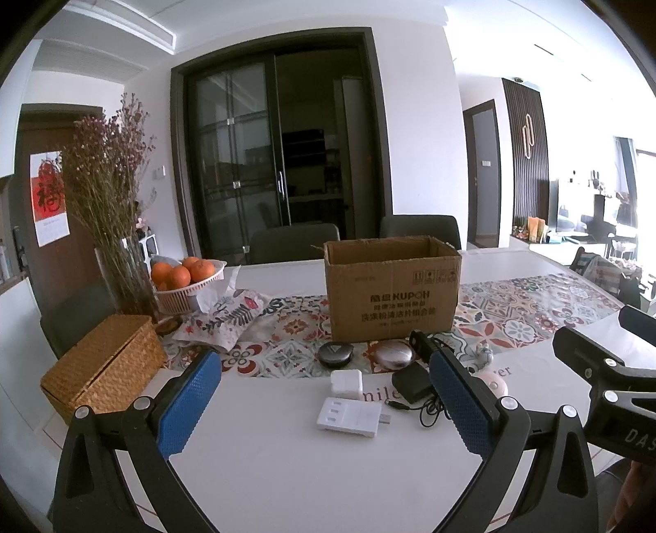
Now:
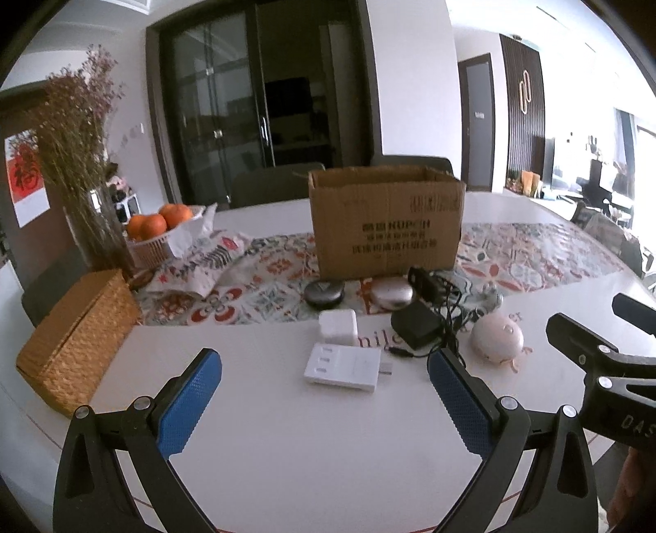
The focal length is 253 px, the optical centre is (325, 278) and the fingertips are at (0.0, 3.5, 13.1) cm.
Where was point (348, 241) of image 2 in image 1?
[358, 311]
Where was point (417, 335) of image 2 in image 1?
[414, 391]
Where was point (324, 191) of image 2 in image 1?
[338, 268]
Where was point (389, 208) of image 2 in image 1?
[394, 282]
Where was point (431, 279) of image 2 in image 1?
[429, 342]
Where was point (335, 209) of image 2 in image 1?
[347, 283]
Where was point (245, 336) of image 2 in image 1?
[265, 388]
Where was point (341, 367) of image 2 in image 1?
[347, 417]
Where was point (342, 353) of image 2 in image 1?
[349, 406]
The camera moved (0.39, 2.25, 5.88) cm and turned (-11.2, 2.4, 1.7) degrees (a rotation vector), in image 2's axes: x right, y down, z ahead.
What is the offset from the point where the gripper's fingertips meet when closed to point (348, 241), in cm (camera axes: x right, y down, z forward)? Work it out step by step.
Same point in image 1: (358, 311)
Lens distortion: small
Without the rotation = (358, 311) rotated by (11.2, -2.4, -1.7) degrees = (347, 260)
Disparity in y = 260 − 241 = 19 px
Pixels from centre = 260 − 278 = -18 px
Depth = (focal length × move down − pixels from centre × move ahead) / disparity = (253 × 2.25 − (-18) × 5.88) / 19 = (569.25 − (-105.84)) / 19 = 675.09 / 19 = 35.5 cm
Right of the camera = (x − centre x) × depth / focal length = (348 − 325) × 35.5 / 253 = 3.2 cm
Down from the camera = (y − centre y) × depth / focal length = (241 − 278) × 35.5 / 253 = -5.2 cm
Offset = (right, down, depth) − fingertips = (3.2, -5.2, 35.5) − (0.0, 3.5, 13.1) = (3.2, -8.7, 22.4) cm
If I closed now, would that point be between the fingertips? no
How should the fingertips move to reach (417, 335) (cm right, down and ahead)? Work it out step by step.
Same point in image 1: (414, 391)
Lens distortion: too large to triangulate
Depth ≈ 25.6 cm
Right of the camera ≈ 10.0 cm
Down from the camera ≈ 6.2 cm
Offset = (right, down, depth) − fingertips = (10.0, 6.2, 25.6) − (0.0, 3.5, 13.1) = (10.0, 2.7, 12.5) cm
If I closed now, would that point be between the fingertips? no
